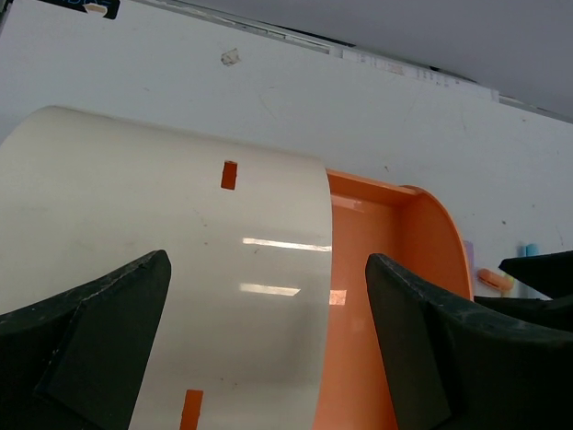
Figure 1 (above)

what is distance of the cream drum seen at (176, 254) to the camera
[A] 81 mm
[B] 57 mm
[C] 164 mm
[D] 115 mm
C
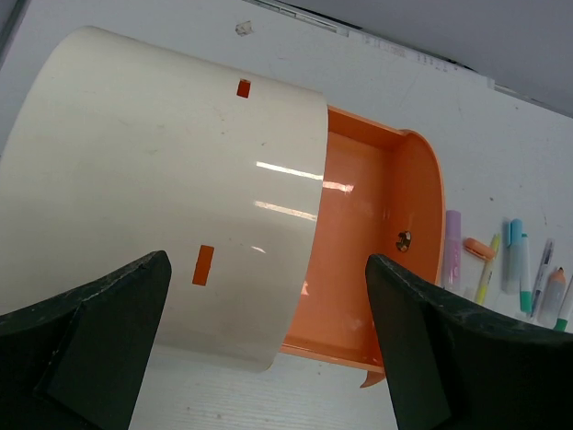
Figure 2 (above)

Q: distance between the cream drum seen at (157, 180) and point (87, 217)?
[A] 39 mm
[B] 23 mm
A
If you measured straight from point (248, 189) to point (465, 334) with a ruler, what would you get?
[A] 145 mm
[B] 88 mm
A
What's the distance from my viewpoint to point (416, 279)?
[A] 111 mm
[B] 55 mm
A
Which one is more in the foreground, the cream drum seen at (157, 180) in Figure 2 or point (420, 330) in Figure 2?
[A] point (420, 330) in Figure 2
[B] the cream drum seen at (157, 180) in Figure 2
A
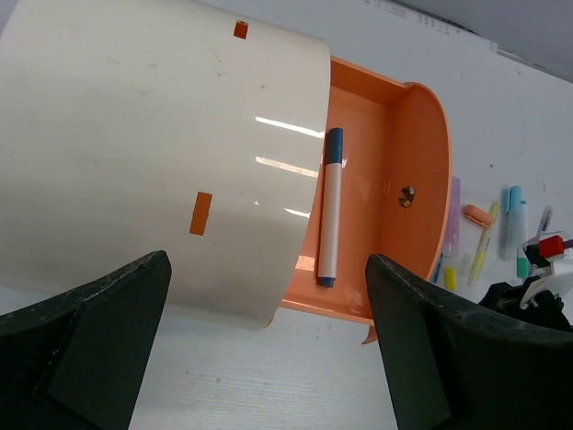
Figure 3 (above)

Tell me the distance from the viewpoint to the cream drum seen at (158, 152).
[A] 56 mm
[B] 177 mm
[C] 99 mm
B
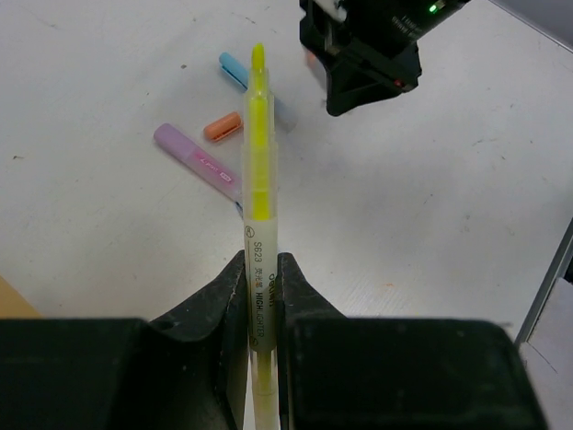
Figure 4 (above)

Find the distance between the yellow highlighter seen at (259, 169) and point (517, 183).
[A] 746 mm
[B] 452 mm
B
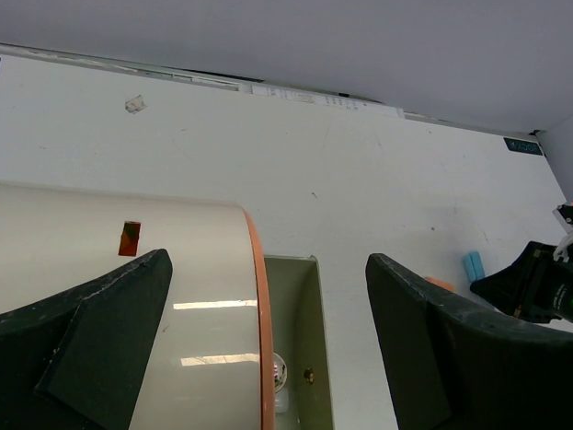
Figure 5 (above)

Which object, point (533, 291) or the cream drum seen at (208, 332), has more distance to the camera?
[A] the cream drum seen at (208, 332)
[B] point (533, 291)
B
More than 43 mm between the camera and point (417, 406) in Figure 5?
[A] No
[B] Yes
B
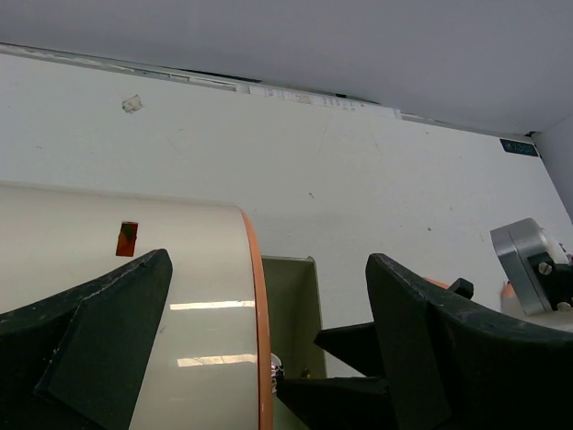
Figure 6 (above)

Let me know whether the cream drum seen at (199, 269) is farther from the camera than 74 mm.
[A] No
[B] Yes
B
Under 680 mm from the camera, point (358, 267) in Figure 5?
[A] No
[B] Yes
B
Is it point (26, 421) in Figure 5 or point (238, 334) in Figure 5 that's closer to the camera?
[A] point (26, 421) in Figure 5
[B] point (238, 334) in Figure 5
A
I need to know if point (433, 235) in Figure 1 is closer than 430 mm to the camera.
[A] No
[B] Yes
B
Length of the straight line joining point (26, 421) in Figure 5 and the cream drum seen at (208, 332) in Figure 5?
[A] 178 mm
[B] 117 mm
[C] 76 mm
C
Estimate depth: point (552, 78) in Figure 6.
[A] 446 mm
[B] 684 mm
B
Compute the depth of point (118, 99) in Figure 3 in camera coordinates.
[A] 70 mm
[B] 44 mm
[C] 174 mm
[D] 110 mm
C
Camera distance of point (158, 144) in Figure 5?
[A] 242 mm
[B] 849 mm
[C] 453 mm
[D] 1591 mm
C
